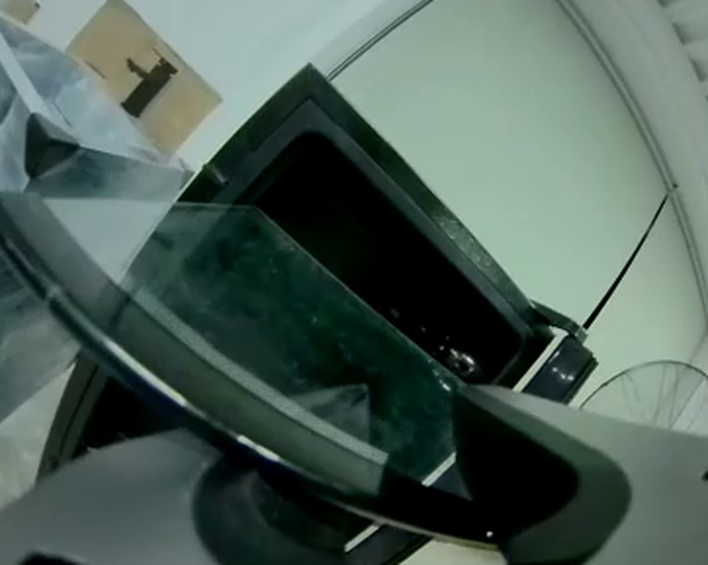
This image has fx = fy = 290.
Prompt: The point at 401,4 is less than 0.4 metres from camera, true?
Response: no

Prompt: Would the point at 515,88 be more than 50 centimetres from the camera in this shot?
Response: yes

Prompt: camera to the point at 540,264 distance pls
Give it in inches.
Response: 47 inches

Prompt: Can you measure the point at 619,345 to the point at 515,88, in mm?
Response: 1664 millimetres

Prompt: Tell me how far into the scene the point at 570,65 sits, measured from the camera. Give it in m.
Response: 0.94 metres

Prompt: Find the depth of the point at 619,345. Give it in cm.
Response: 141 centimetres

